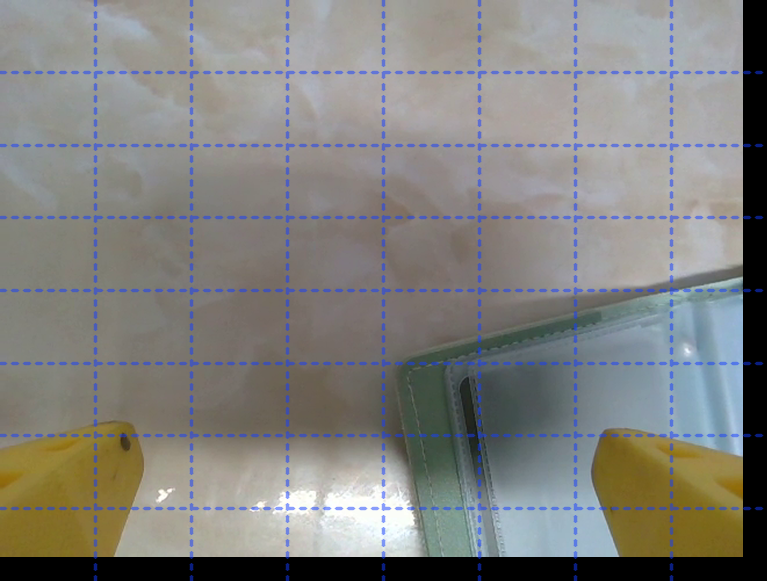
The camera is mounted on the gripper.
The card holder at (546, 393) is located 56 millimetres from the end effector's fingertips.
